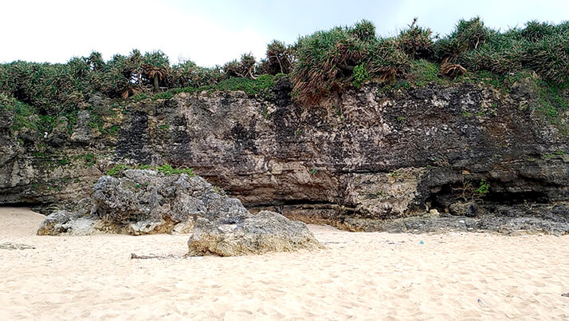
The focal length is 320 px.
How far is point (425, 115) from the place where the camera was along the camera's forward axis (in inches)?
524

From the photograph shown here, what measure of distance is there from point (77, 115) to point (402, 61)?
1453 cm

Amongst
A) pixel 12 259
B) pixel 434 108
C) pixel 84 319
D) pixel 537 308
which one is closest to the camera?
pixel 84 319

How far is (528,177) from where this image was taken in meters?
12.1

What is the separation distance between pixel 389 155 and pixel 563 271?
8402 mm

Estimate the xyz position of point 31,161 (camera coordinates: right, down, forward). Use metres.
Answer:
(-10.95, 0.05, 14.02)

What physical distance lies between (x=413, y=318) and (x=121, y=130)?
14.9 metres

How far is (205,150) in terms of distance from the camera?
14992 millimetres

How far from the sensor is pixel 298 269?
523 cm

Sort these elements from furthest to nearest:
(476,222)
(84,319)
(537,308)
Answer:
(476,222), (537,308), (84,319)

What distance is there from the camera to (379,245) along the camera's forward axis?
26.6 feet

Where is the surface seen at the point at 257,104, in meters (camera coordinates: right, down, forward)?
(-1.28, -2.62, 15.12)

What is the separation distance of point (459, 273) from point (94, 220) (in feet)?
35.3

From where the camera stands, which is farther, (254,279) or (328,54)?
(328,54)

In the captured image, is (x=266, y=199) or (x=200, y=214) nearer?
(x=200, y=214)

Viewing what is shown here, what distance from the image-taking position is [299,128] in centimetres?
1470

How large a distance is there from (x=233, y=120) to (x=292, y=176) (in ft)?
12.5

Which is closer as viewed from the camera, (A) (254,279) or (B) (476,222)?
(A) (254,279)

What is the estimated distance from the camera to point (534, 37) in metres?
14.3

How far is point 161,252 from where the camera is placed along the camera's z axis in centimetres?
711

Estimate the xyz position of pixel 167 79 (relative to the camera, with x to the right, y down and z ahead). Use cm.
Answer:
(-582, -403, 1616)

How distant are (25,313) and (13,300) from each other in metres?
0.47

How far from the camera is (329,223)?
14.5 meters
